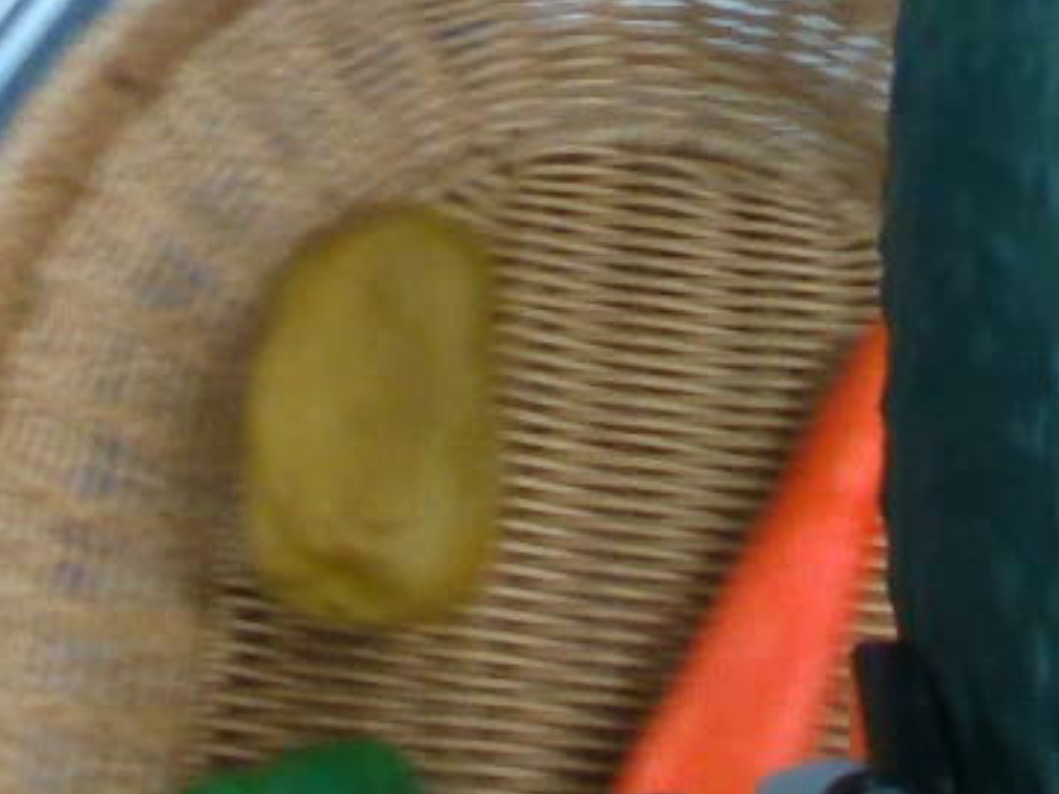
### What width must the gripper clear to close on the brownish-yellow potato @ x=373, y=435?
5.0cm

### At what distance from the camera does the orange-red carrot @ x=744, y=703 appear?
36.7cm

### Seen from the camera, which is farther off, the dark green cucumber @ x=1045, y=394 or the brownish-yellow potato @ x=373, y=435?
the brownish-yellow potato

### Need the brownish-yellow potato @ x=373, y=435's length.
8.7cm

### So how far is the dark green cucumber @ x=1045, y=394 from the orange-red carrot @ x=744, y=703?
22.5cm

